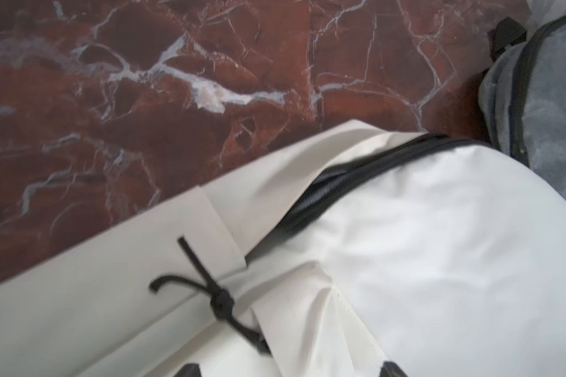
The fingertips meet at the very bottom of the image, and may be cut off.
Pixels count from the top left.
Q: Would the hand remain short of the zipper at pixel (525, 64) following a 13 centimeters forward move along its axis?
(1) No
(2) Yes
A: (2)
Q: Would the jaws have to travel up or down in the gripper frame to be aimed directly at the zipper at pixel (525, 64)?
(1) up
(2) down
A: (1)
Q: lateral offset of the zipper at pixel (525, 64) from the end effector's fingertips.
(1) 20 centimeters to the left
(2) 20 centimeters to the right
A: (2)
